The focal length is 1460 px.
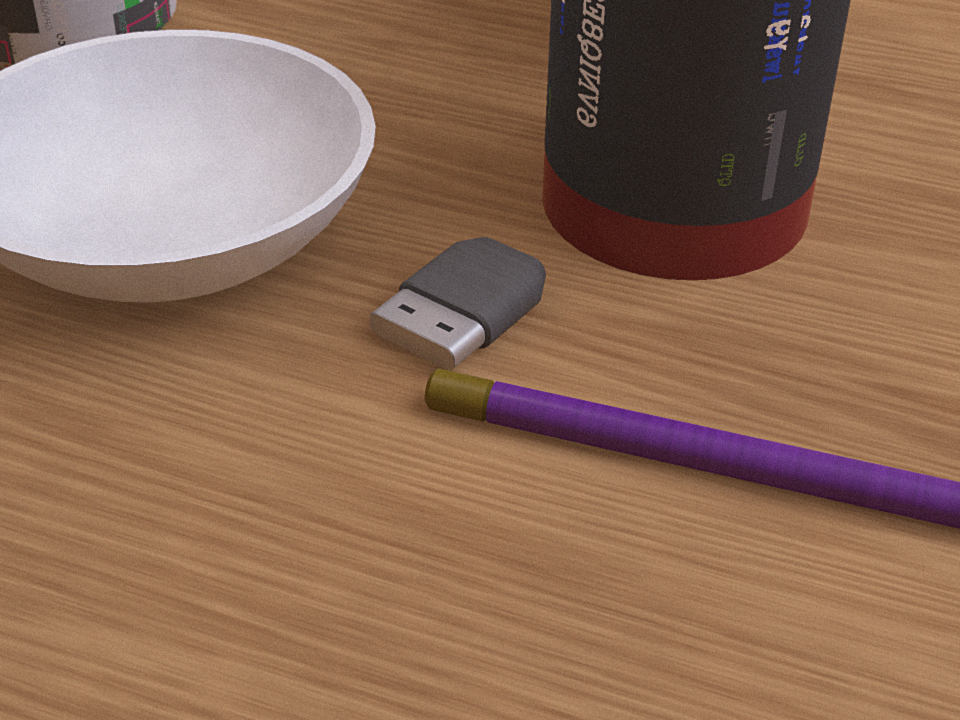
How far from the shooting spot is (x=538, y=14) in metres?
0.428

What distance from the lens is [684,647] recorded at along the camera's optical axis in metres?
0.249

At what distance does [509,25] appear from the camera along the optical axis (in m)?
0.423

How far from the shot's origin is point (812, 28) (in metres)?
0.297

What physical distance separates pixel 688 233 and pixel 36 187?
0.151m

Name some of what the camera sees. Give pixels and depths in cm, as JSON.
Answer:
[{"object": "bowl", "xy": [172, 161], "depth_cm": 35.7}]

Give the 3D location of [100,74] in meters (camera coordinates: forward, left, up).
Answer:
(0.356, 0.093, 0.070)

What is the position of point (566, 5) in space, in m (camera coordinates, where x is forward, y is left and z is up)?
(0.307, -0.018, 0.075)

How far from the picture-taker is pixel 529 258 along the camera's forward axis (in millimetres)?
321

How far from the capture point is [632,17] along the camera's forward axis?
293mm

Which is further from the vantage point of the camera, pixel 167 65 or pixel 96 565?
pixel 167 65

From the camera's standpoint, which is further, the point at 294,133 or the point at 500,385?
the point at 294,133

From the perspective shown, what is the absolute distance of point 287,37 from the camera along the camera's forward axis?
41.5cm

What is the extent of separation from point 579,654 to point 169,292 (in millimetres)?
114

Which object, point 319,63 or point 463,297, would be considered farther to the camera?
point 319,63

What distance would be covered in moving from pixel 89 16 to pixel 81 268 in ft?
0.408

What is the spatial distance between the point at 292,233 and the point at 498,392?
5.4 cm

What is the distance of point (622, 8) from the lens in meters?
0.293
